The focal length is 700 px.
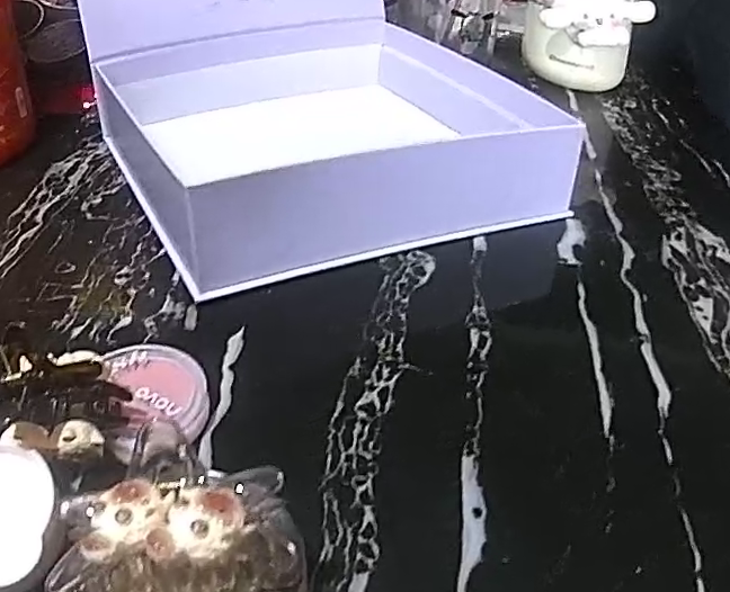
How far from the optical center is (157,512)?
133 millimetres

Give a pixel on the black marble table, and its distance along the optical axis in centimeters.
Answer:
(664, 403), 26.6 centimeters

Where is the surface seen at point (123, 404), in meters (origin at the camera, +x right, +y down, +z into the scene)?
(-0.086, 0.037, 0.234)

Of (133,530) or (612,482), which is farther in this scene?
(612,482)

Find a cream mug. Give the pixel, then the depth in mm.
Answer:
(579, 9), 507 mm

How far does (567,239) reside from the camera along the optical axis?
0.359 meters

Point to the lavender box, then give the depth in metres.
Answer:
(359, 178), 0.301 metres

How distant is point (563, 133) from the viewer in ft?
1.130

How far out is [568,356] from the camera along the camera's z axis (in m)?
0.283

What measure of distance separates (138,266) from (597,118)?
378 millimetres

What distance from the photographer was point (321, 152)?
1.354ft

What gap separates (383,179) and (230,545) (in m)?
0.209

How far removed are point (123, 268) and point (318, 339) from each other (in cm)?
10.6

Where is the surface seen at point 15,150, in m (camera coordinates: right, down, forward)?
(-0.226, -0.108, 0.416)

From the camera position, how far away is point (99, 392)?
0.750 ft

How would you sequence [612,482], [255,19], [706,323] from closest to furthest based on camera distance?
[612,482]
[706,323]
[255,19]

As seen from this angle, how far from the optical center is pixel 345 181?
0.299 metres

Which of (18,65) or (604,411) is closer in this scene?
(604,411)

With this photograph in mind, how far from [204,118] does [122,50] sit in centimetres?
7.5

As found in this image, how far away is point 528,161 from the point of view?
34.4 cm
